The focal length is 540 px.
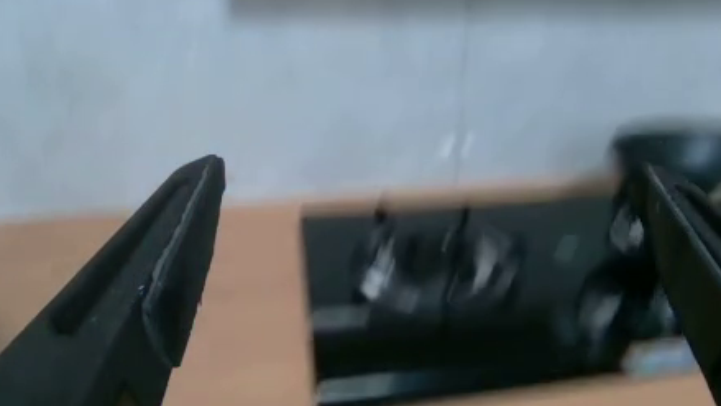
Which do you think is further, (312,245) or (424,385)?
(312,245)

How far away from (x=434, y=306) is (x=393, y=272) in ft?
0.264

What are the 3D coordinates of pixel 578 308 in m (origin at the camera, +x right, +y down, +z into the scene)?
(0.253, 0.122, 0.611)

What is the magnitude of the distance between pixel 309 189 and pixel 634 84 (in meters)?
0.589

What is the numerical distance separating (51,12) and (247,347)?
1.753 ft

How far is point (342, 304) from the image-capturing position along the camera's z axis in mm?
623

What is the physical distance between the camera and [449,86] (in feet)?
2.819

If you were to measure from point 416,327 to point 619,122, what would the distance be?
1.970 feet

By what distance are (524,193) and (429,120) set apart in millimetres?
201

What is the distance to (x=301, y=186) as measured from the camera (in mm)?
906

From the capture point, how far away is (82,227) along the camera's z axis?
809 millimetres

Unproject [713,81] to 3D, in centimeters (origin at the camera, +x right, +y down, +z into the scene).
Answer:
(63.4, -21.8, 92.0)

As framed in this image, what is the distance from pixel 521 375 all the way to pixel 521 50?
53.7 centimetres

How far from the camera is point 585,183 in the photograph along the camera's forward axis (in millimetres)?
923

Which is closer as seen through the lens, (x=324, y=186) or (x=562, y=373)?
(x=562, y=373)

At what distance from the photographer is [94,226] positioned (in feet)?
2.673

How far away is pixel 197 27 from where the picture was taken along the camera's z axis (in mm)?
773

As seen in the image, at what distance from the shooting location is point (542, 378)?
516mm

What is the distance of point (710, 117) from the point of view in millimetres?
955

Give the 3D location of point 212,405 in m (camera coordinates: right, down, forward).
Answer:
(-0.131, 0.182, 0.497)

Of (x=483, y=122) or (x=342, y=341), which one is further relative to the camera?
(x=483, y=122)
